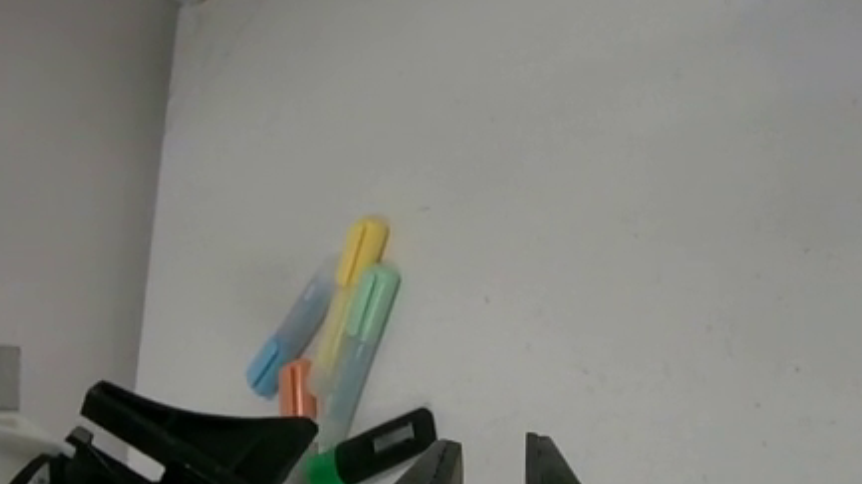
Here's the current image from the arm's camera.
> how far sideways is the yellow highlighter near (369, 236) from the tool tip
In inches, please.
Left 3.4in
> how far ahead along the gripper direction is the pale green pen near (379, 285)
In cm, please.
24.8cm
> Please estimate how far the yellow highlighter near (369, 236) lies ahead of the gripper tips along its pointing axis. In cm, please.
27.9cm
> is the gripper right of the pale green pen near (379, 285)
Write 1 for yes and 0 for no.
1
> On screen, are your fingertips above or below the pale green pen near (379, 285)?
Below
